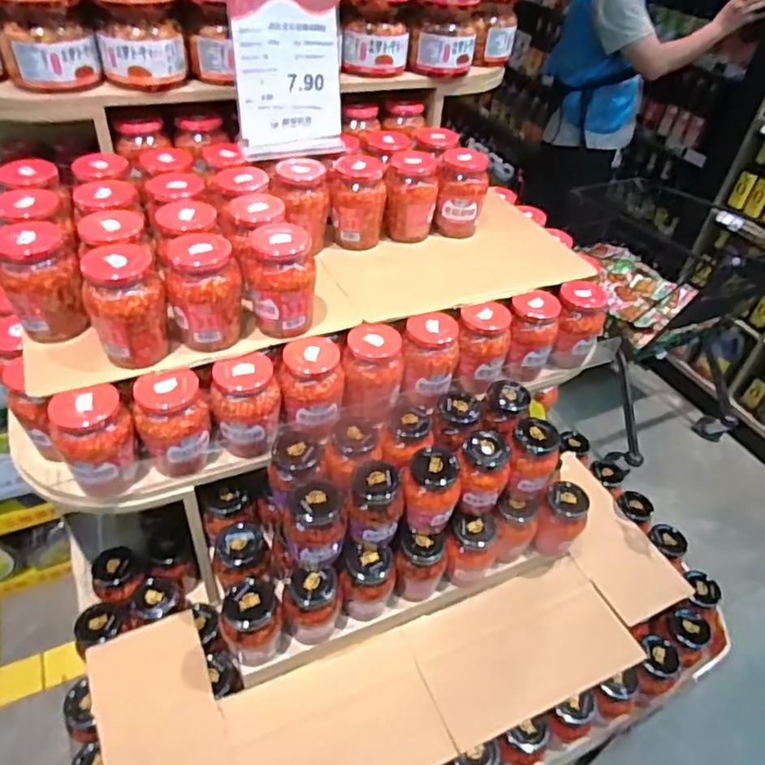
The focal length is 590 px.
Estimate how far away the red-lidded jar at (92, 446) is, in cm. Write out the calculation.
Edge pixels: (97, 385), (97, 496)
Real size ≈ 12.4 cm
Size in pixels = 496 - 385 = 111 px
Distance = focal length × real size / size in pixels = 590 × 12.4 / 111 = 65.9 cm
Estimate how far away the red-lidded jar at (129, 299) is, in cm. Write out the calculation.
Edge pixels: (114, 244), (137, 369)
Real size ≈ 13.8 cm
Size in pixels = √((137 - 114)² + (369 - 244)²) = 127 px
Distance = focal length × real size / size in pixels = 590 × 13.8 / 127 = 64.1 cm
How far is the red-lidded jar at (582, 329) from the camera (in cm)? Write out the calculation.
Edge pixels: (586, 280), (574, 368)
Real size ≈ 13.4 cm
Size in pixels = √((586 - 574)² + (368 - 280)²) = 89 px
Distance = focal length × real size / size in pixels = 590 × 13.4 / 89 = 88.8 cm
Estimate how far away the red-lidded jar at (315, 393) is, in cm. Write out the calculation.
Edge pixels: (318, 336), (318, 438)
Real size ≈ 12.7 cm
Size in pixels = 438 - 336 = 102 px
Distance = focal length × real size / size in pixels = 590 × 12.7 / 102 = 73.5 cm
